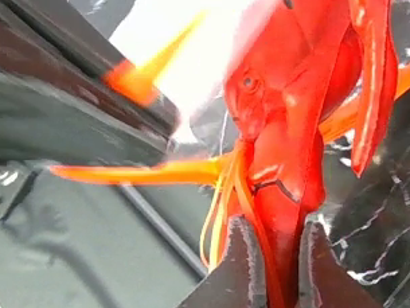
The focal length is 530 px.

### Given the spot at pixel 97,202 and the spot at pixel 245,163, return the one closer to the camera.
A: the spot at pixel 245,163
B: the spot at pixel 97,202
A

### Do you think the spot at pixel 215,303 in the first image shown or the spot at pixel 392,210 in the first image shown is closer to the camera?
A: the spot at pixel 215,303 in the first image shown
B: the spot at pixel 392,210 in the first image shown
A

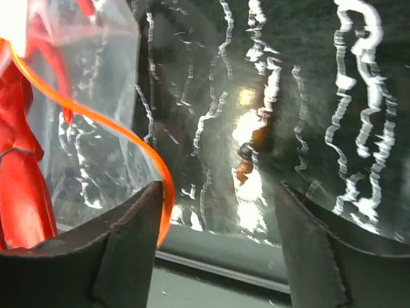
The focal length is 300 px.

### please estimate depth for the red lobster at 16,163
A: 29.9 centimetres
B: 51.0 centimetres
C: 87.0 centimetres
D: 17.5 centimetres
D

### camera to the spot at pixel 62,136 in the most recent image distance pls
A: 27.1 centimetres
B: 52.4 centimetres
A

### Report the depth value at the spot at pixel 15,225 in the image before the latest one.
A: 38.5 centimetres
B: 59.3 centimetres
A

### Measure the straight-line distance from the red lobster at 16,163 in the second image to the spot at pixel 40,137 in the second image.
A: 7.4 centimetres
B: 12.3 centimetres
B

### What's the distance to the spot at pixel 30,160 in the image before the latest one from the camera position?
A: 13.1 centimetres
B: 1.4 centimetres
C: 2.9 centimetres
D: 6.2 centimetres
A

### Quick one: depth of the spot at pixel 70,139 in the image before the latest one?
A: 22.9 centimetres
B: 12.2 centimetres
B

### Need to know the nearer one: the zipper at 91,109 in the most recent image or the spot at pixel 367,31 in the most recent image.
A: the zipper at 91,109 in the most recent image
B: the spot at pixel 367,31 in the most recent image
B

